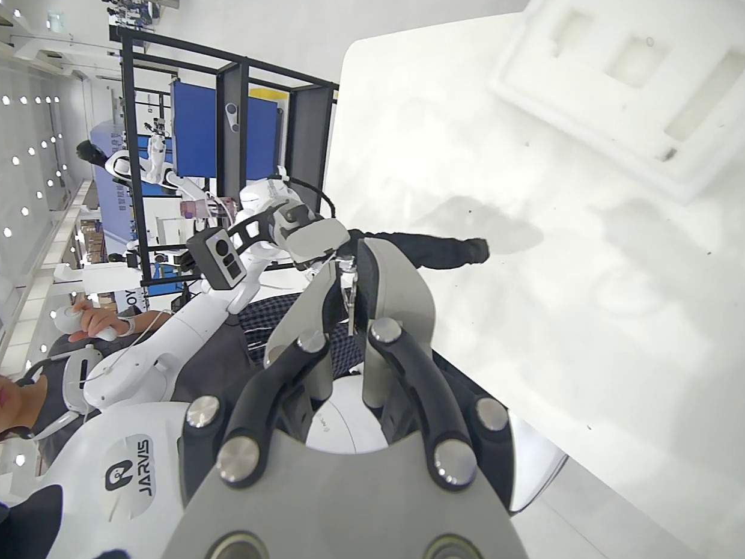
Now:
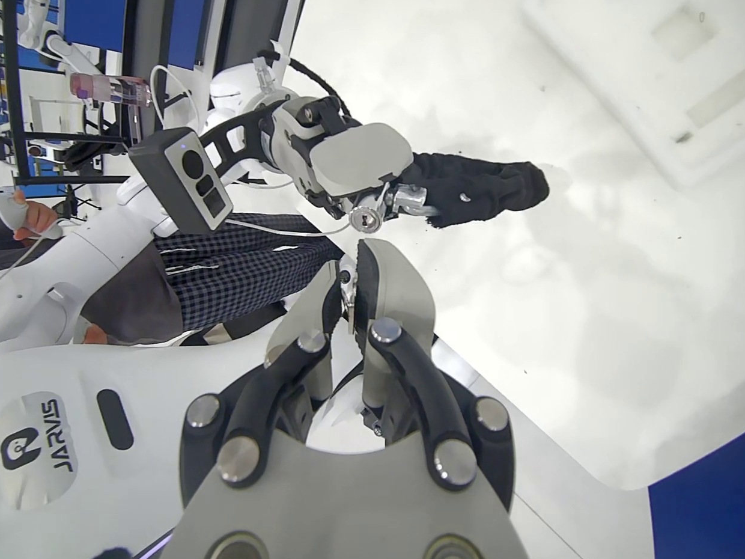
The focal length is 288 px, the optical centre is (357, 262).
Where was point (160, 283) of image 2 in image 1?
[243, 357]
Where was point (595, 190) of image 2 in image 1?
[602, 222]
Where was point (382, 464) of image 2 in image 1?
on the gripper
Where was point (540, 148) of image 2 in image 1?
[537, 195]
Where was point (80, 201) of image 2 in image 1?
[192, 295]
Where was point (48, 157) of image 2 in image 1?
[170, 262]
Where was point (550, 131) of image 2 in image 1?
[544, 178]
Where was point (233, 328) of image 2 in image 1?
hidden
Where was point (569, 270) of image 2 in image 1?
[601, 307]
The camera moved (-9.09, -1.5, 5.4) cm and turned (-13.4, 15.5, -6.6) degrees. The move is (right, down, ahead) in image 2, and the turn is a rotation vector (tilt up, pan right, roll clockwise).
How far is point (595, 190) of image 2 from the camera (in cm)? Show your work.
In image 1: (602, 222)
Lens distortion: too large to triangulate
Estimated depth ~ 36.7 cm
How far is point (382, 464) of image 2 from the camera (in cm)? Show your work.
In image 1: it moves with the camera, so can't triangulate
Estimated depth ~ 5.7 cm
